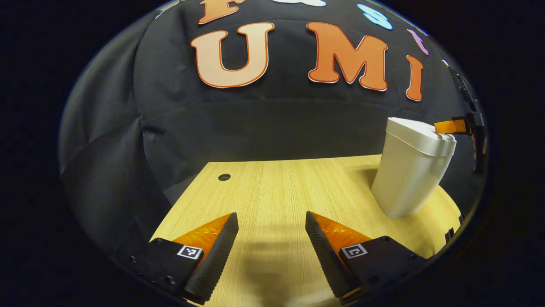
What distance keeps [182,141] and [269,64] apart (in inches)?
16.45

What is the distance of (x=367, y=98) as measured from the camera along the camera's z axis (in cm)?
37.8

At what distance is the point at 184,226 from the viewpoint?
0.255 m

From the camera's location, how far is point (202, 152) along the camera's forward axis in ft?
1.607

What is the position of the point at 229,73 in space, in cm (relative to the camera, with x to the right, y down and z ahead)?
(-12.5, -26.3, 34.5)

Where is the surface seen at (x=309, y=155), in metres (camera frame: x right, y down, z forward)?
(0.134, 0.009, 0.510)

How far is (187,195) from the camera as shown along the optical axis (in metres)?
0.369

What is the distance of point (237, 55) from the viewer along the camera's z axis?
1.033ft

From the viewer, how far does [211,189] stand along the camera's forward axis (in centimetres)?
39.6

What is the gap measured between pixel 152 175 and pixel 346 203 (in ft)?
2.208

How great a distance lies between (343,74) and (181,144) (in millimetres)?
618

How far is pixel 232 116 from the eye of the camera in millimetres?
422

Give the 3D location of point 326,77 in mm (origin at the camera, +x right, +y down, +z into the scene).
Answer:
(160, -254, 351)

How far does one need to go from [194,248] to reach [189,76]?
495mm

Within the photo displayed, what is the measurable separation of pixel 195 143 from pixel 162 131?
0.146 m

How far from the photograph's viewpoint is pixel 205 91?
37.2 centimetres

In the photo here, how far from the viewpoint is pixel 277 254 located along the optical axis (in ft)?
0.671

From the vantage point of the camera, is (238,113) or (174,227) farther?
(238,113)

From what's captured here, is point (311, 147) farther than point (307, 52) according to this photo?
Yes

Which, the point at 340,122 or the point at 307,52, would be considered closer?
the point at 307,52

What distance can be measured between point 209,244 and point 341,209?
0.308m
